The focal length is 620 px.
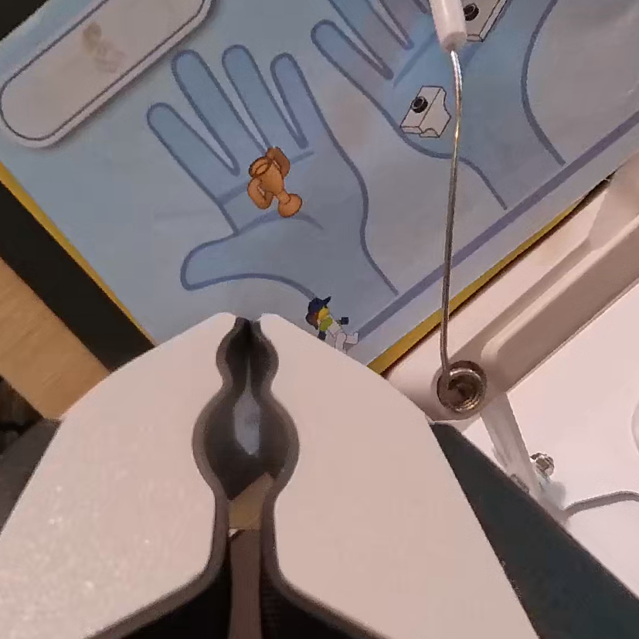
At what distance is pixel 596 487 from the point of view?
0.280 meters

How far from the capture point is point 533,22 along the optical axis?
14.1 centimetres

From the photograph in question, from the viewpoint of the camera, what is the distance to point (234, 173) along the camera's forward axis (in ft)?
0.430

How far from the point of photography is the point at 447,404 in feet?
0.448

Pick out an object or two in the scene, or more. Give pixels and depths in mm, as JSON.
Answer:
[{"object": "open Lego instruction booklet", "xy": [315, 75], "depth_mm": 132}]

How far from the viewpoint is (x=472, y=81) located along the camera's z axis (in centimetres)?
13.9

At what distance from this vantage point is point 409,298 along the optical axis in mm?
141

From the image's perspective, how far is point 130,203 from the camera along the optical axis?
0.420 feet

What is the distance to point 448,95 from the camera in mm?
138
